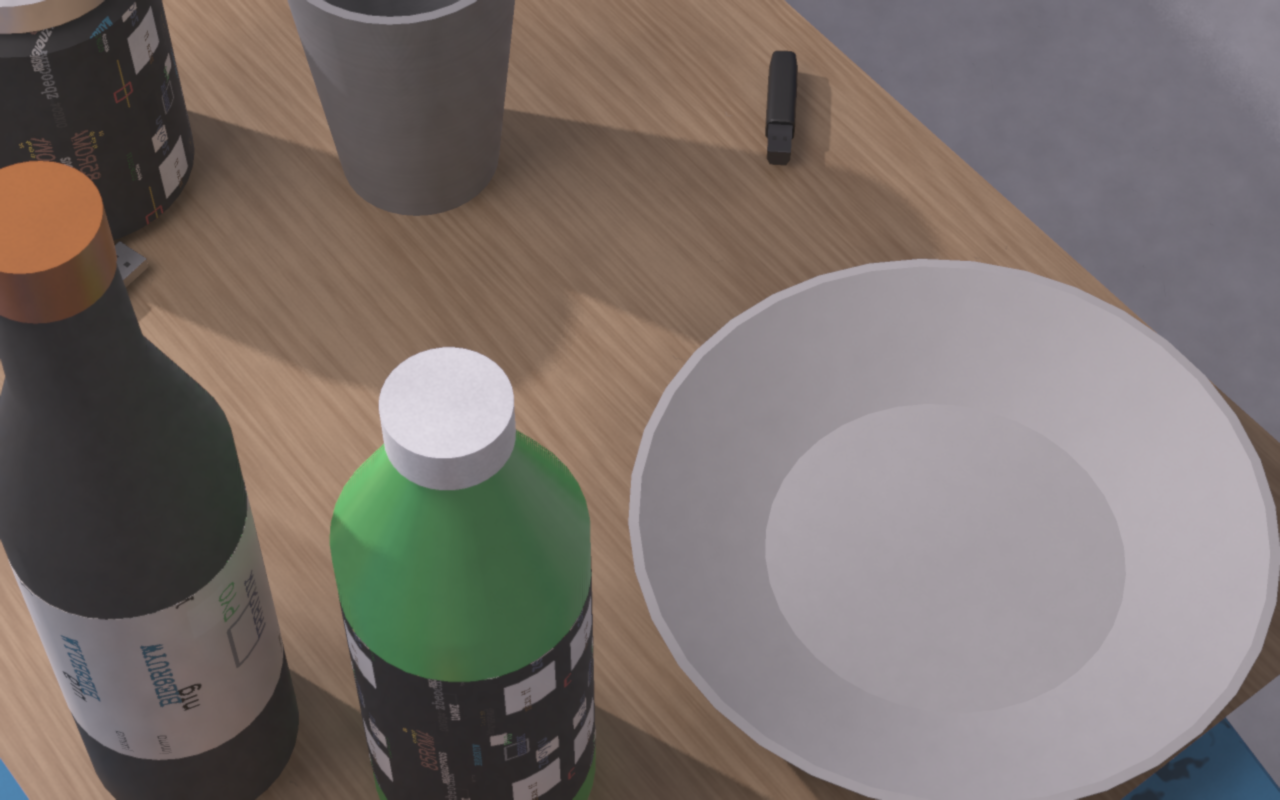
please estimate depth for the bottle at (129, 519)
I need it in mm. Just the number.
552
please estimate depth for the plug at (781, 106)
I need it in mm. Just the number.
810
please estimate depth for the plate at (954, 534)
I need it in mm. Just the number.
722
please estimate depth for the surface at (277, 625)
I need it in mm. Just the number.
648
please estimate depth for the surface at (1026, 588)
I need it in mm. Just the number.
711
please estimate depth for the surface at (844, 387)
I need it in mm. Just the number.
747
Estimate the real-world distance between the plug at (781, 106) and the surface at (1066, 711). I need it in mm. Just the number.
238
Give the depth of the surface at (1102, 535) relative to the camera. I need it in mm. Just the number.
722
